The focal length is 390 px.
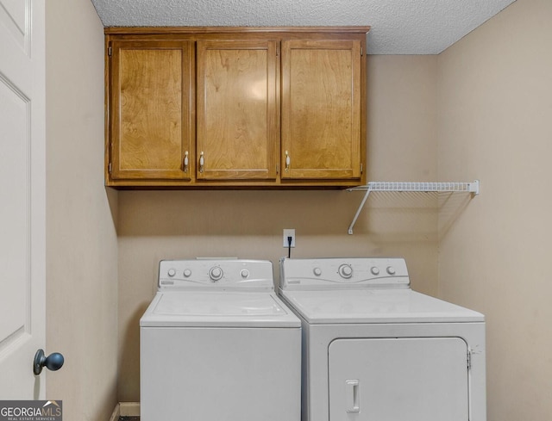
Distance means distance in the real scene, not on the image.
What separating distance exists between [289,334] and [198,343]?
36 cm

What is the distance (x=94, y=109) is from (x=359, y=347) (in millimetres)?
1656

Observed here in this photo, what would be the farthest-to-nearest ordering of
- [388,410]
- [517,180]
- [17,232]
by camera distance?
1. [517,180]
2. [388,410]
3. [17,232]

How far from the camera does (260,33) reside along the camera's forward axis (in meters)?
2.16

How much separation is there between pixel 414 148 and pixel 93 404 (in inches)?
92.6

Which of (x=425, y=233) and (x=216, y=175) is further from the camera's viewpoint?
(x=425, y=233)

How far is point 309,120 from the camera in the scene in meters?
2.17

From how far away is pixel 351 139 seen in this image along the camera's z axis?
2.19m

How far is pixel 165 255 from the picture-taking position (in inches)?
97.1

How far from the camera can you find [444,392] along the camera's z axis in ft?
5.01

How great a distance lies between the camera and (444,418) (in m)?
1.53

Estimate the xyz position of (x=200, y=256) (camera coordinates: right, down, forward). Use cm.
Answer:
(-48, 29, 247)

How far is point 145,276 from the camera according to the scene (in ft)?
8.04

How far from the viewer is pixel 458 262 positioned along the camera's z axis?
7.67ft

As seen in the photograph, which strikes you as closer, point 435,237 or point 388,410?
point 388,410

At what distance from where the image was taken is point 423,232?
259 centimetres

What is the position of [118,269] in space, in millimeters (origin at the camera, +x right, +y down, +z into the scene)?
(-979, 365, 2436)

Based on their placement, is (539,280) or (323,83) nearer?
(539,280)

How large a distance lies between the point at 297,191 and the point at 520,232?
1249 mm

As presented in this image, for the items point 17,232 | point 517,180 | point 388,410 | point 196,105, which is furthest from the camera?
point 196,105

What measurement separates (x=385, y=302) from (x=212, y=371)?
2.81 feet

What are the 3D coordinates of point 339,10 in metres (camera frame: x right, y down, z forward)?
(0.32, -1.02, 2.00)

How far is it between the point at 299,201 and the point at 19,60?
6.11 ft
